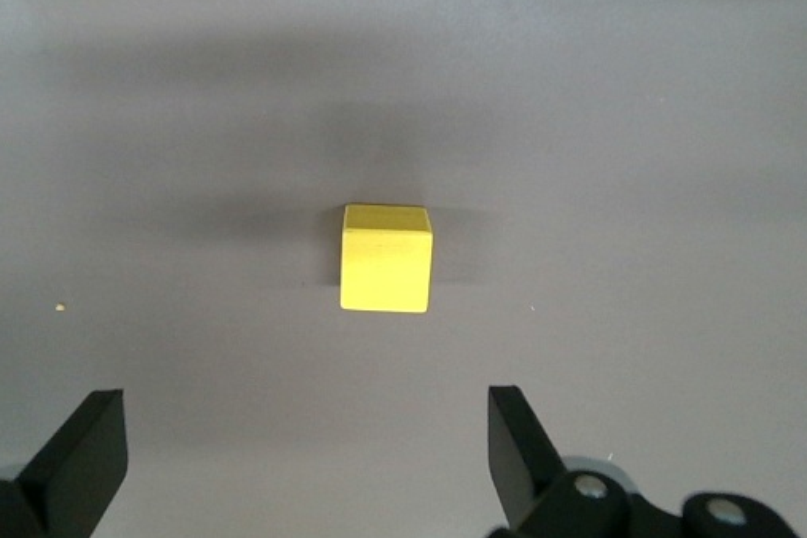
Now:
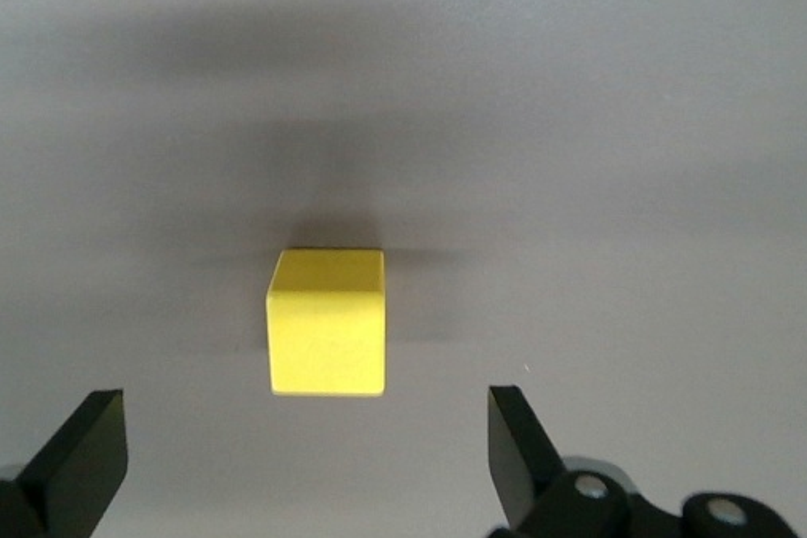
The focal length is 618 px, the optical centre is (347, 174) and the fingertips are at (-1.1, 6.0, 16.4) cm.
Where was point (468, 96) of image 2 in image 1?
[496, 93]
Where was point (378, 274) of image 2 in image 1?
[425, 221]
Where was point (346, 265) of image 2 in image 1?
[400, 214]
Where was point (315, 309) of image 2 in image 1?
[379, 243]
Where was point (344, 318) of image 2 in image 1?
[400, 251]
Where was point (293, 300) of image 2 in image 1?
[362, 235]
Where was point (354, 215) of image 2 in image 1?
[403, 180]
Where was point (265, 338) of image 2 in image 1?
[337, 265]
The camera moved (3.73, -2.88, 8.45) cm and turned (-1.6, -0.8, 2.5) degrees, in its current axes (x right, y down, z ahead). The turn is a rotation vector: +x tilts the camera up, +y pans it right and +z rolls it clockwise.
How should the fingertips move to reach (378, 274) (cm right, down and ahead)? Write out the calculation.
Same point in image 1: (425, 221)
Lens distortion: small
Without the rotation = (425, 221) rotated by (1.6, 0.8, -2.5) degrees = (435, 200)
Shift in y = 200 - 274 = -74 px
Pixels from centre = 200 - 174 = 26 px
Depth = (focal length · move down - pixels from centre · move ahead) / shift = (618 · (-2.88) - 26 · 8.45) / (-74) = (-1779.84 - 219.7) / (-74) = -1999.54 / (-74) = 27.0 cm
Right of the camera = (x - centre x) · depth / focal length = (378 - 347) · 27.0 / 618 = 1.4 cm
Down from the camera = (y - centre y) · depth / focal length = (274 - 174) · 27.0 / 618 = 4.4 cm
From the fingertips = (right, down, depth) - fingertips = (1.4, 4.4, 27.0) - (-1.1, 6.0, 16.4) = (2.5, -1.6, 10.6) cm
Is that point where the fingertips would close? no
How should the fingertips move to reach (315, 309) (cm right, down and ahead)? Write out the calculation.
Same point in image 1: (379, 243)
Lens distortion: small
Without the rotation = (379, 243) rotated by (1.6, 0.8, -2.5) degrees = (390, 224)
Shift in y = 224 - 309 = -85 px
Pixels from centre = 224 - 174 = 50 px
Depth = (focal length · move down - pixels from centre · move ahead) / shift = (618 · (-2.88) - 50 · 8.45) / (-85) = (-1779.84 - 422.5) / (-85) = -2202.34 / (-85) = 25.9 cm
Right of the camera = (x - centre x) · depth / focal length = (315 - 347) · 25.9 / 618 = -1.3 cm
Down from the camera = (y - centre y) · depth / focal length = (309 - 174) · 25.9 / 618 = 5.7 cm
From the fingertips = (right, down, depth) - fingertips = (-1.3, 5.7, 25.9) - (-1.1, 6.0, 16.4) = (-0.2, -0.3, 9.5) cm
Is that point where the fingertips would close? no
